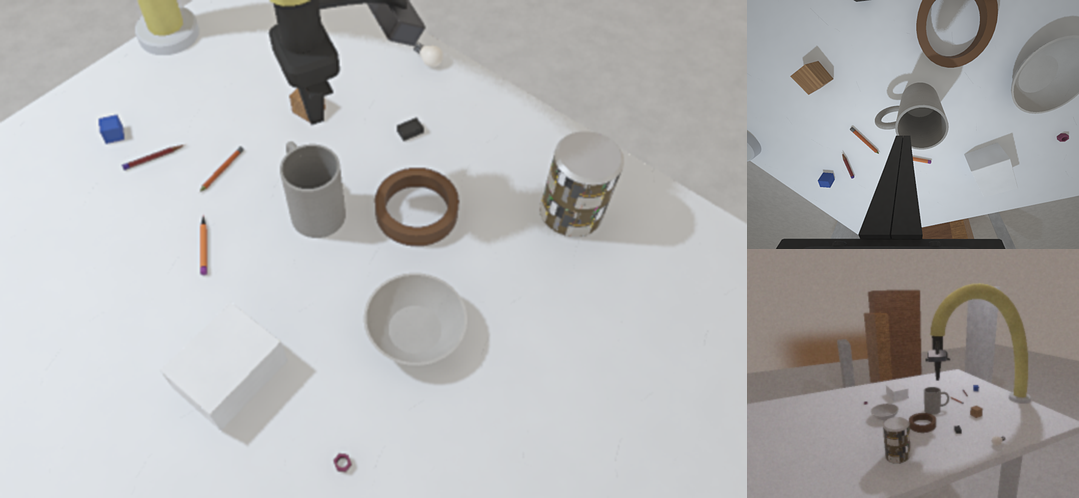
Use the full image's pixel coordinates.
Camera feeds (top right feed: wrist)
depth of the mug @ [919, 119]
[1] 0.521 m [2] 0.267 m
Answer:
[2] 0.267 m
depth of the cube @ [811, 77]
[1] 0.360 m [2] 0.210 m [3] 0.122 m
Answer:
[2] 0.210 m
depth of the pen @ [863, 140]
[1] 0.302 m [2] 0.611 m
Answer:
[1] 0.302 m
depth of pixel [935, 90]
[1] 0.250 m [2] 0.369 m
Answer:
[1] 0.250 m
